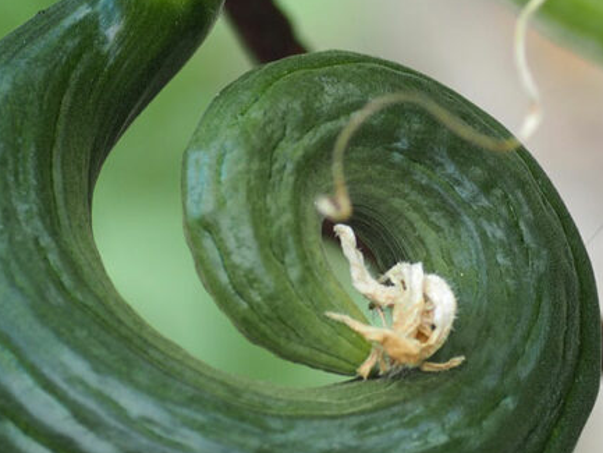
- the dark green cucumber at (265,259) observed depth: 14 inches.
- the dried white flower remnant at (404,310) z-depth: 14 inches.
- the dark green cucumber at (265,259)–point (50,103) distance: 2 inches.
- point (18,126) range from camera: 14 inches.
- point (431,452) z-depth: 13 inches.
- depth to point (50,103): 14 inches.
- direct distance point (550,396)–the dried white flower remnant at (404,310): 1 inch.
